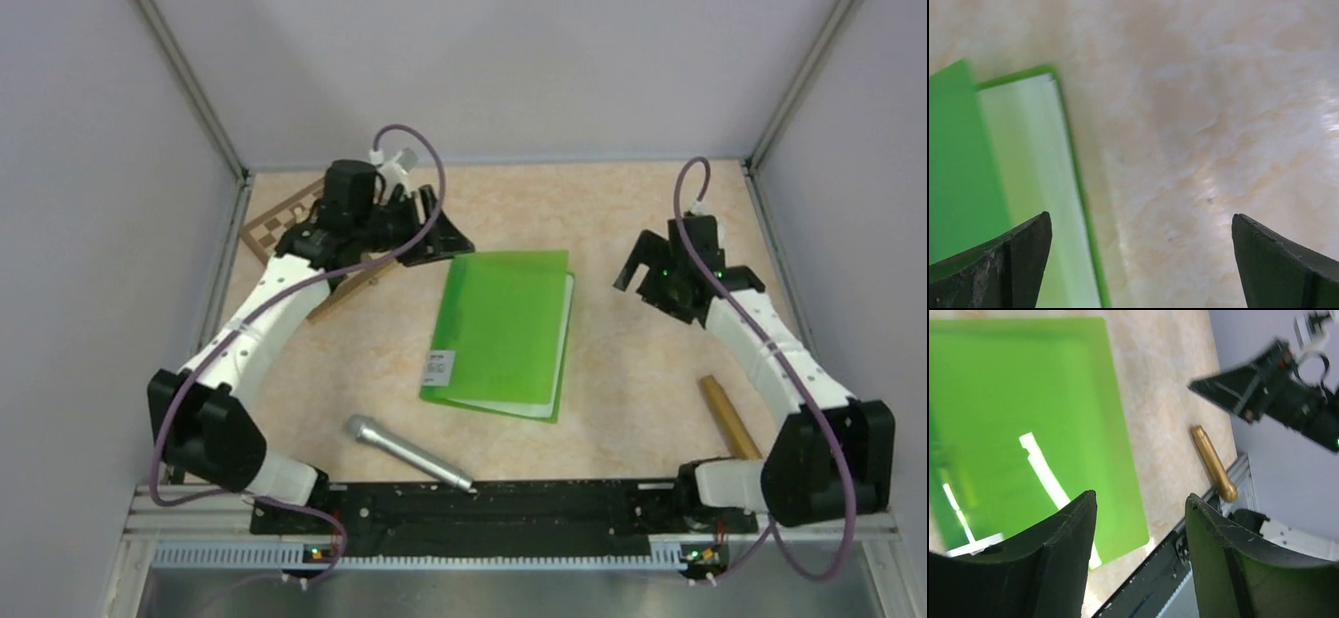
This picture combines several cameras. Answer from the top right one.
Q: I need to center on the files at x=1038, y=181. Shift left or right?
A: Left.
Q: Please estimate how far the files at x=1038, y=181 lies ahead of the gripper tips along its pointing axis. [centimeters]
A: Around 11.6 centimeters.
